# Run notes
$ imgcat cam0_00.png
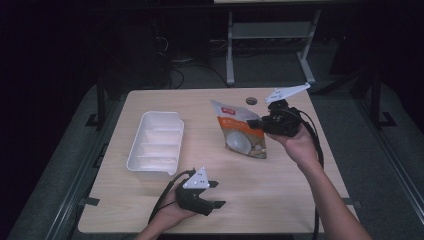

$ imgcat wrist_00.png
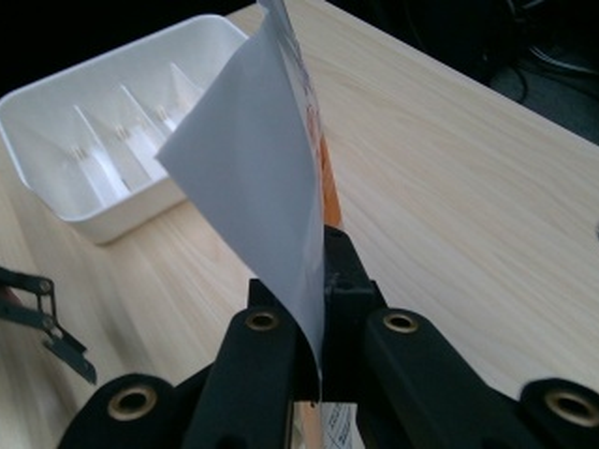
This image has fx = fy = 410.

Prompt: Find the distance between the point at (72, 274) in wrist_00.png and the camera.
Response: roughly 34.3 cm

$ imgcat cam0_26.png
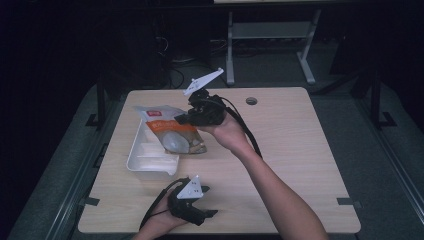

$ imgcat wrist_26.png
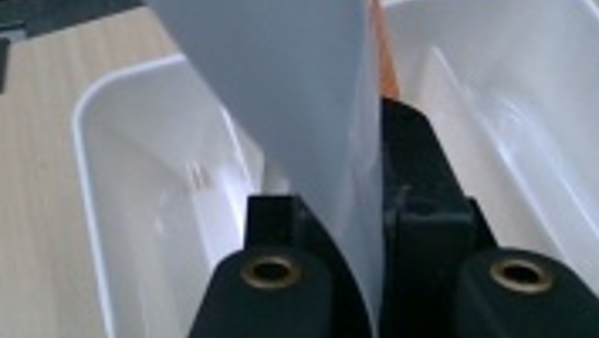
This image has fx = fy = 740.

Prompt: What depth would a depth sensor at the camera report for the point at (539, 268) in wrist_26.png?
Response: roughly 7.4 cm

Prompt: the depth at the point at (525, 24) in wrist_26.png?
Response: roughly 36.6 cm

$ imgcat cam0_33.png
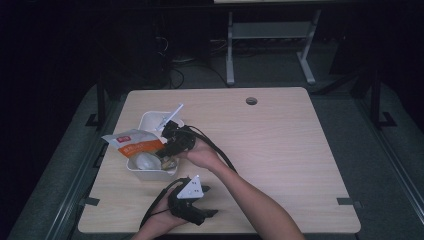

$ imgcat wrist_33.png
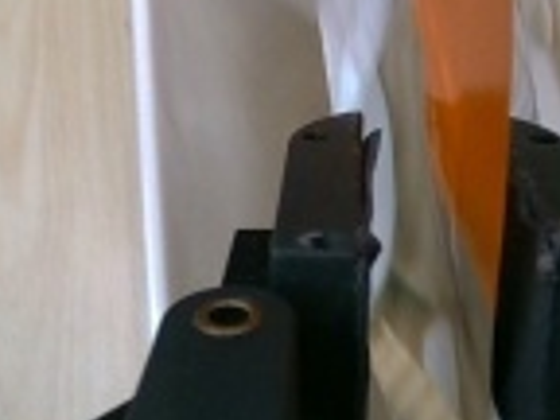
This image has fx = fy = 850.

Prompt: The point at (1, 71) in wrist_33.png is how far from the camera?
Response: roughly 28.6 cm

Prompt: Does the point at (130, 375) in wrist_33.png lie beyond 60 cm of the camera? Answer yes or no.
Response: no

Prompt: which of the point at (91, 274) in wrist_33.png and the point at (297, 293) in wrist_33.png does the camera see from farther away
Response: the point at (91, 274) in wrist_33.png

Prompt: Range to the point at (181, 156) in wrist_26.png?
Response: roughly 37.5 cm

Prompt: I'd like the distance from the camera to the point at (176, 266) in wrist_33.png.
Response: roughly 14.5 cm

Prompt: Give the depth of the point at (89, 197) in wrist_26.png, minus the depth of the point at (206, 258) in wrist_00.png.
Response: -6.3 cm

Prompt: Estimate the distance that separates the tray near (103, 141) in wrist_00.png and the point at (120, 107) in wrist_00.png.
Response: roughly 4.1 cm

